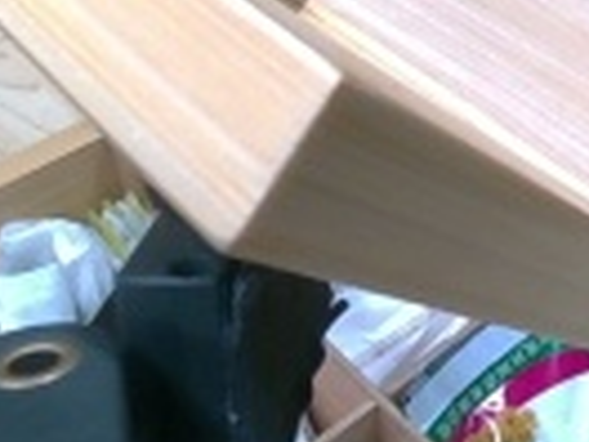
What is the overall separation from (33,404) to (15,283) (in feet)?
0.808

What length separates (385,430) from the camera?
248 millimetres

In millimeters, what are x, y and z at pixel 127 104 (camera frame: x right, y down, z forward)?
(-11, -8, 65)

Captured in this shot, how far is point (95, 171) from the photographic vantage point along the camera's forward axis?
0.334 metres

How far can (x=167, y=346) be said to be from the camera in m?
0.073

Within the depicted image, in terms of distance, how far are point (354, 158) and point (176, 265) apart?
0.063ft

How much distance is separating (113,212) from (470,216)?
271 mm

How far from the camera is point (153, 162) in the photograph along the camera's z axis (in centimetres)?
6.3

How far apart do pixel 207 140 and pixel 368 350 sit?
23.4 centimetres

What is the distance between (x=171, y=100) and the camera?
6.3 cm

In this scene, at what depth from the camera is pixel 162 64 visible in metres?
0.064

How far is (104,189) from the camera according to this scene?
0.340 metres

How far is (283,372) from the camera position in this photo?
85 millimetres

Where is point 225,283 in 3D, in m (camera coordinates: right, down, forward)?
(-0.005, 0.004, 0.072)

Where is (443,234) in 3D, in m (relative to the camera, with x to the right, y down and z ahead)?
(0.011, 0.001, 0.072)

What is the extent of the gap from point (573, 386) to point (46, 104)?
292mm

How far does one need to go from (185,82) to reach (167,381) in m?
0.023

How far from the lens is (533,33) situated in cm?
46.4
